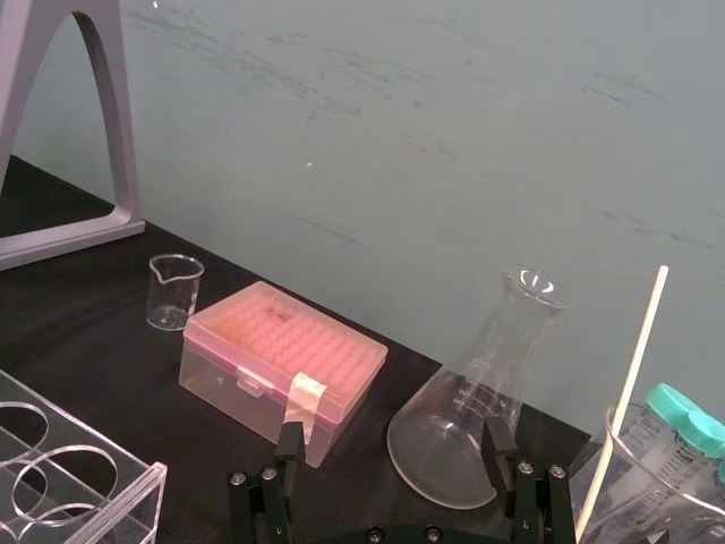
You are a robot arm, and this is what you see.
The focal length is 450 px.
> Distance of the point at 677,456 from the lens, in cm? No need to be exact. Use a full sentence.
The distance between the lens and the point at 677,456 is 25cm.
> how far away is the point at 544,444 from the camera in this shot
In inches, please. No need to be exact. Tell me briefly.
Measured from the camera, the point at 544,444 is 15in away.
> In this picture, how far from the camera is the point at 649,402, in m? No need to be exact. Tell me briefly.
The camera is separated from the point at 649,402 by 0.27m.
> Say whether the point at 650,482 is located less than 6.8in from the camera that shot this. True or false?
false
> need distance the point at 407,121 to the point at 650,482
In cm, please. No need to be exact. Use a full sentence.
In the real scene, the point at 407,121 and the point at 650,482 are separated by 50cm, point to point.
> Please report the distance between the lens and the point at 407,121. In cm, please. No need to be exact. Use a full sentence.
Seen from the camera, the point at 407,121 lies at a depth of 61cm.
